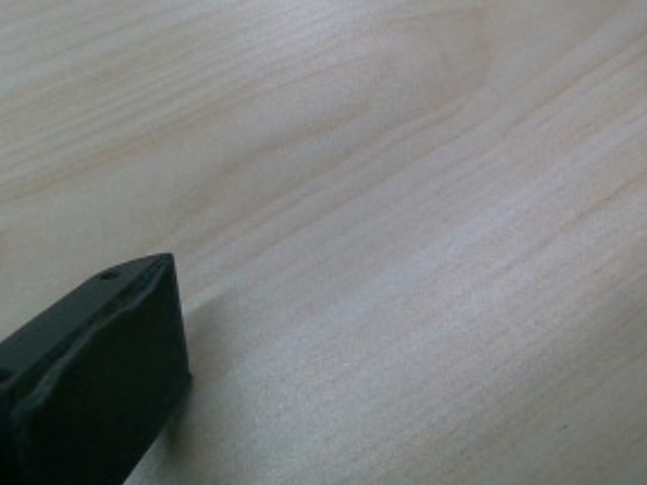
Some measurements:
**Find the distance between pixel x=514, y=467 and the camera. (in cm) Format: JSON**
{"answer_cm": 8.7}

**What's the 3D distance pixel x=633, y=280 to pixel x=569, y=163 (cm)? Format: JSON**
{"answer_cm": 3.0}

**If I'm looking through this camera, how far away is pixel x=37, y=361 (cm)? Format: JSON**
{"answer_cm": 6.1}

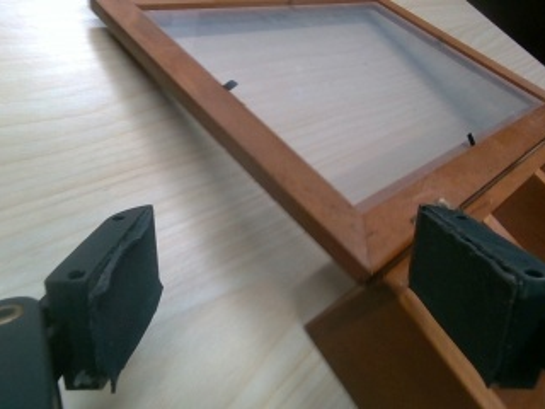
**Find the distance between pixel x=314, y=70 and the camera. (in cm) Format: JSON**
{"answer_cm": 25.7}

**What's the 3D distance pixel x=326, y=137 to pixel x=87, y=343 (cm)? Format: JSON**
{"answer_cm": 18.4}

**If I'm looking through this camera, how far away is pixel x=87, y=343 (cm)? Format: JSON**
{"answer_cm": 6.1}

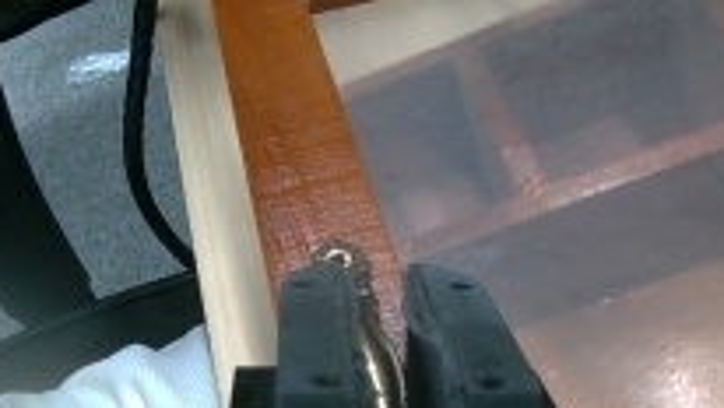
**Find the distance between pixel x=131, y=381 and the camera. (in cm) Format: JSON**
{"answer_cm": 33.3}

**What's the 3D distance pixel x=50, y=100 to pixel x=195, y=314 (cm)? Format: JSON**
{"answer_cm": 130.0}

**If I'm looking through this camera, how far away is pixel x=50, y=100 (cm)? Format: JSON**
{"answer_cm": 157.5}

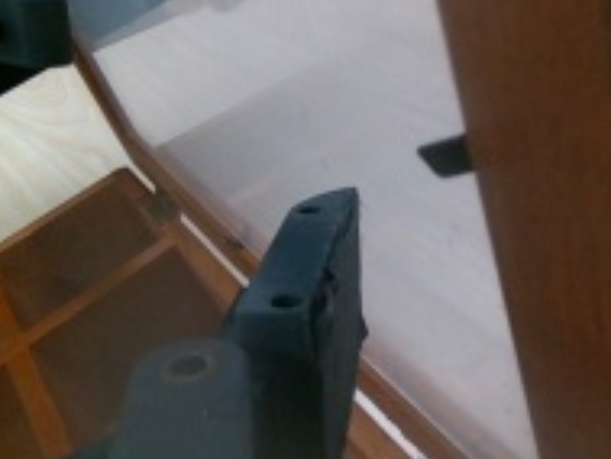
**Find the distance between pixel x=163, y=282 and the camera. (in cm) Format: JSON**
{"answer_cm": 25.9}

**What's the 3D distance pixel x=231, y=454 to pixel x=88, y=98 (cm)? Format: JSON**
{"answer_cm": 47.7}

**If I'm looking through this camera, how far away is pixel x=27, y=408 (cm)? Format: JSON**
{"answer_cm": 22.6}

